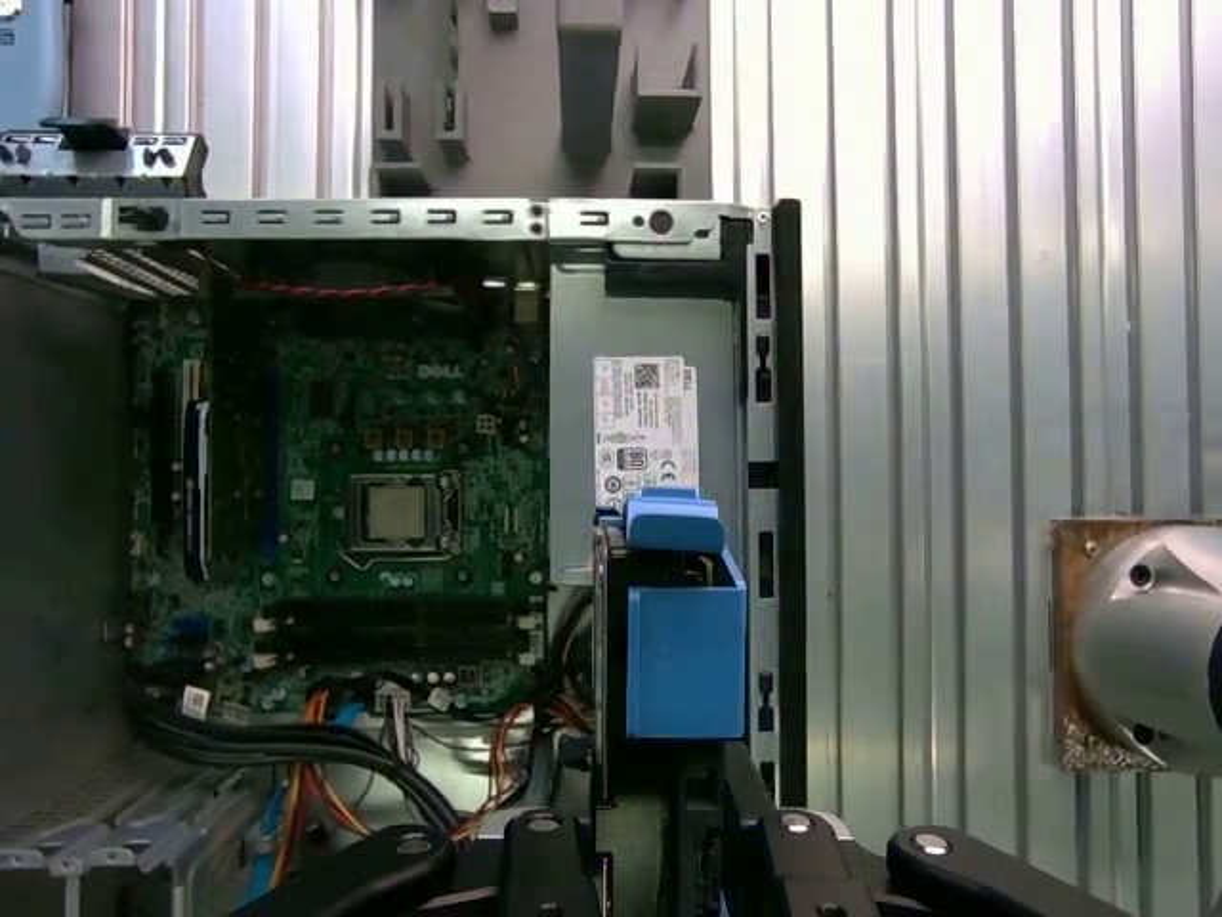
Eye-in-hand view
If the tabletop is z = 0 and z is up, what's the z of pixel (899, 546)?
roughly 0.0 inches

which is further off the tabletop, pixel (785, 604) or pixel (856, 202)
pixel (785, 604)

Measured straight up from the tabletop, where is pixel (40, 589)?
roughly 3.5 inches

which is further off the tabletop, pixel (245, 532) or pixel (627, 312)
pixel (627, 312)

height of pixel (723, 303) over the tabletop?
roughly 6.2 inches

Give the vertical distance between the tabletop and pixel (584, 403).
roughly 6.2 inches

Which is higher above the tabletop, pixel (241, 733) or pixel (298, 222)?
pixel (298, 222)

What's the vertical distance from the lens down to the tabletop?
roughly 18.4 inches

